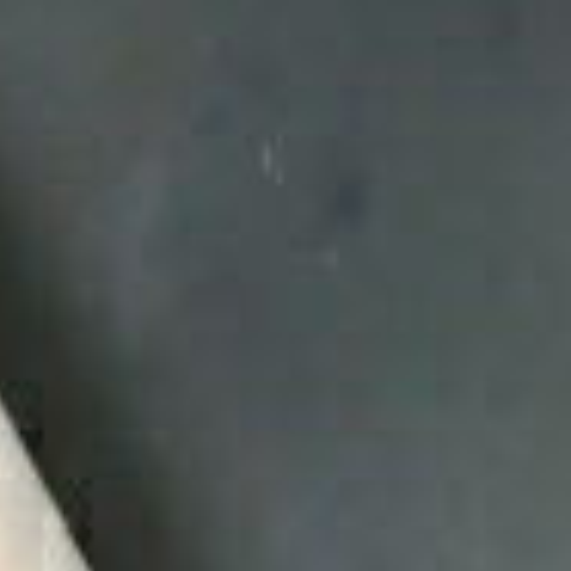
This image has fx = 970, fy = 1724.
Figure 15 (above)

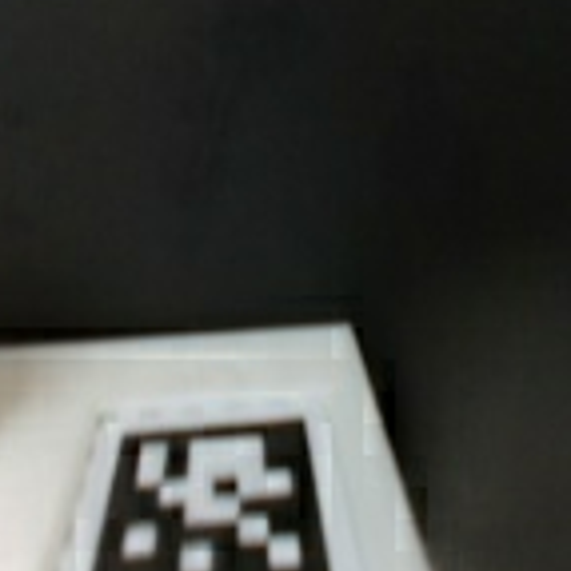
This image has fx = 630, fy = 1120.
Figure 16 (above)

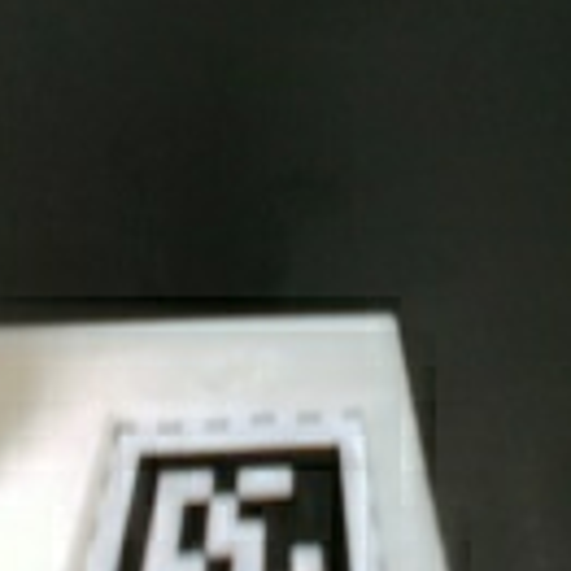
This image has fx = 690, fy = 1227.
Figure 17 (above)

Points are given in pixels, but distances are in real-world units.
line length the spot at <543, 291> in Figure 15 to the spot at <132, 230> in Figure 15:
7.6 centimeters.
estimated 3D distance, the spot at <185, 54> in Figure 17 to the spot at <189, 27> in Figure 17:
0.3 centimeters.
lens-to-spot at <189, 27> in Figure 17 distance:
12.6 centimeters.
